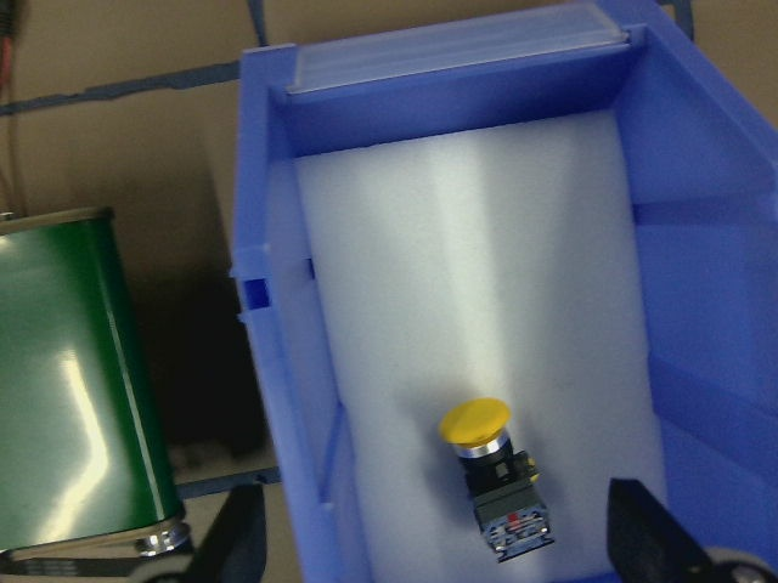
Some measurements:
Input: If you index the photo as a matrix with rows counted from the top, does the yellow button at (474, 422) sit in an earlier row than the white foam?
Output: No.
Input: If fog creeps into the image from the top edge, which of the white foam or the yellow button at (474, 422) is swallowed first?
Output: The white foam.
